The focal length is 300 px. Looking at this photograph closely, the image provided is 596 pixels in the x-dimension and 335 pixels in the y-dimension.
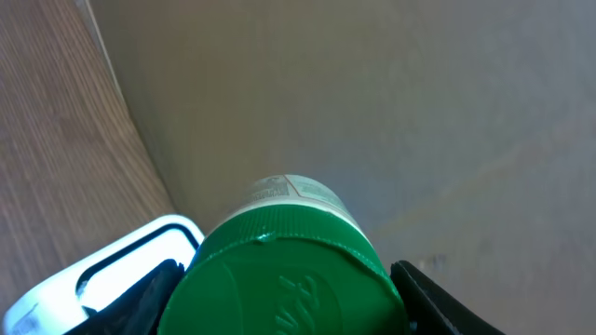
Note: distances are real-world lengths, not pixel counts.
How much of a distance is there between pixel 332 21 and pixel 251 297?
23.9 cm

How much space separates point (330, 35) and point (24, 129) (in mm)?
309

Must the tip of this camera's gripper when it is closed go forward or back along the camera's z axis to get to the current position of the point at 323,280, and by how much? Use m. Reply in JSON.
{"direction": "back", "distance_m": 0.025}

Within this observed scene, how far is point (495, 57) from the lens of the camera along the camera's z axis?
0.189 metres

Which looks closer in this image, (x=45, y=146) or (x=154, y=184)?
(x=45, y=146)

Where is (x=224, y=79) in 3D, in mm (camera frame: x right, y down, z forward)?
(-77, -94, 327)

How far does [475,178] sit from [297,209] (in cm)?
16.6

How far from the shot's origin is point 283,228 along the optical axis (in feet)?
0.235

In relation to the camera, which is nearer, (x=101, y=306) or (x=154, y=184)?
(x=101, y=306)

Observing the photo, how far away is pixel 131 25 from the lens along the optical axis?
432 millimetres

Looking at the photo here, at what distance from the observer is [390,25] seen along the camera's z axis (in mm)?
224

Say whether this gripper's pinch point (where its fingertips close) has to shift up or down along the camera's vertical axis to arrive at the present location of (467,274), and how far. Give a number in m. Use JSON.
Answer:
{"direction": "down", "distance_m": 0.040}

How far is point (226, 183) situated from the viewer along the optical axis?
13.20 inches

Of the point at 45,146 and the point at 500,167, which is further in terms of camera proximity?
the point at 45,146

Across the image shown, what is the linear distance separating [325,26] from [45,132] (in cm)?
30.1

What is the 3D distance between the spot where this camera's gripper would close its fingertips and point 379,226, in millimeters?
159

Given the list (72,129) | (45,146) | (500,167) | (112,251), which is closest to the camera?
(500,167)

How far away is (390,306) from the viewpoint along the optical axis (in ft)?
0.236

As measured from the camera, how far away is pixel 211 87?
340mm

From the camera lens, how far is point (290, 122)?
281mm

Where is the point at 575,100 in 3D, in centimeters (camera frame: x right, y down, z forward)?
(16.0, -3.7, 17.1)

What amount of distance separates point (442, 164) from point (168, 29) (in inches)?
14.15

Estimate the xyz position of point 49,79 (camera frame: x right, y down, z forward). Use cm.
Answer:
(-28.5, -10.0, 34.7)

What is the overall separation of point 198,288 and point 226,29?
0.310 meters

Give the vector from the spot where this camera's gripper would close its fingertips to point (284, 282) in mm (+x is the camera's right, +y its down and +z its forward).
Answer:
(-2, -8, -26)

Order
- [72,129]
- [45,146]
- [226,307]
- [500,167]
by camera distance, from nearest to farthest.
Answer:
[226,307] → [500,167] → [45,146] → [72,129]

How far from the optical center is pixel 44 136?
1.002 feet
